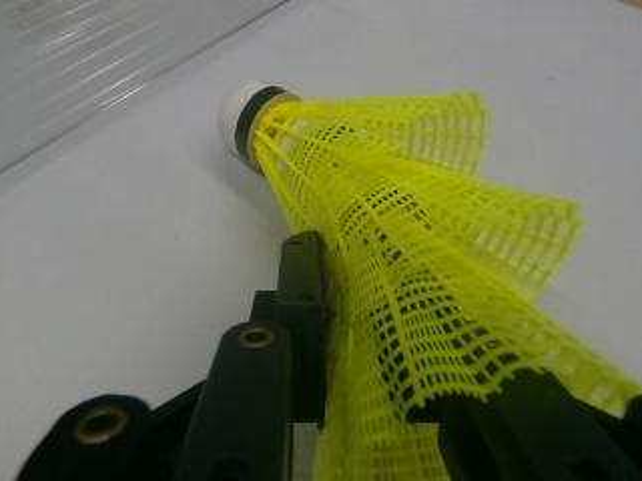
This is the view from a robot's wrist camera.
<question>From the camera, how far is the surface at column 133, row 159? Tell me briefly.</question>
<answer>Approximately 14.9 centimeters.</answer>
<question>How far does the camera sit from the surface at column 620, row 91? Tell me briefly.</question>
<answer>19.6 centimeters or so.</answer>
<question>camera to the surface at column 532, row 191 distance pls
Answer in a sentence.</question>
<answer>It's about 15.8 centimeters away.</answer>
<question>What's the depth of the surface at column 53, row 145 in this frame? Answer in a sentence.</question>
<answer>It's roughly 14.9 centimeters from the lens.</answer>
<question>Would the surface at column 313, row 301 be more than 5 centimeters from the camera in this shot?</question>
<answer>yes</answer>
